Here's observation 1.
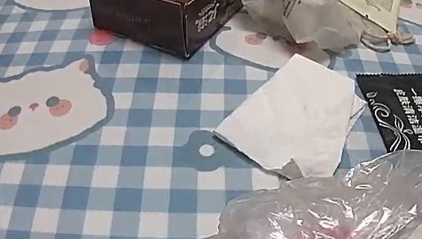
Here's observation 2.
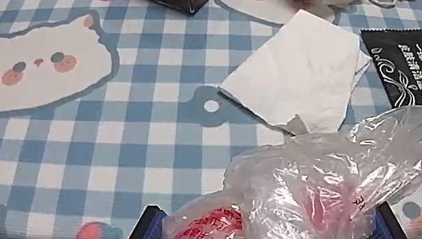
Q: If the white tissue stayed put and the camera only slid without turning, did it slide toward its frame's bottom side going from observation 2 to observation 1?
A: no
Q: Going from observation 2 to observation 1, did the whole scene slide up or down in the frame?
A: down
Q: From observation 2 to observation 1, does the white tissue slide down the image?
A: yes
